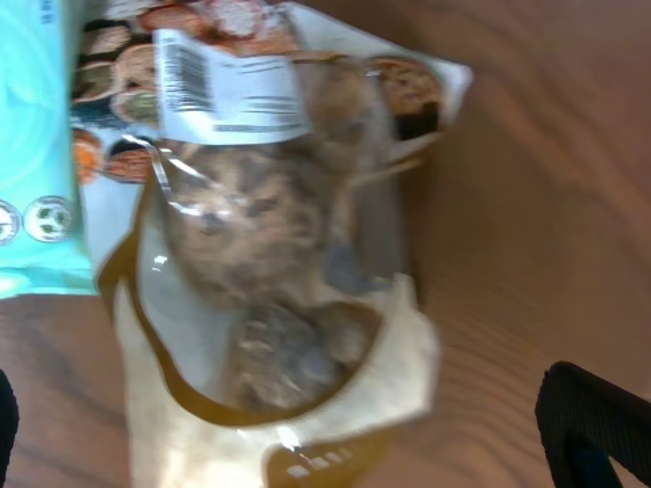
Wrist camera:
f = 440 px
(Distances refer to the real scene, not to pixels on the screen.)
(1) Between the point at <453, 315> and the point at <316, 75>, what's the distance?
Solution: roughly 15.3 centimetres
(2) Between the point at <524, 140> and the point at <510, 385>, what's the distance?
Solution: roughly 14.7 centimetres
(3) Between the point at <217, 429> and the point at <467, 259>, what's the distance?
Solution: roughly 16.9 centimetres
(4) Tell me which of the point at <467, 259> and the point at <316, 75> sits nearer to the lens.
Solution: the point at <316, 75>
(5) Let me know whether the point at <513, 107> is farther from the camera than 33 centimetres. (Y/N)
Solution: N
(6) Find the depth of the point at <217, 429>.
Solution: roughly 13.0 centimetres
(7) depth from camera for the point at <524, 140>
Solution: roughly 26.3 centimetres
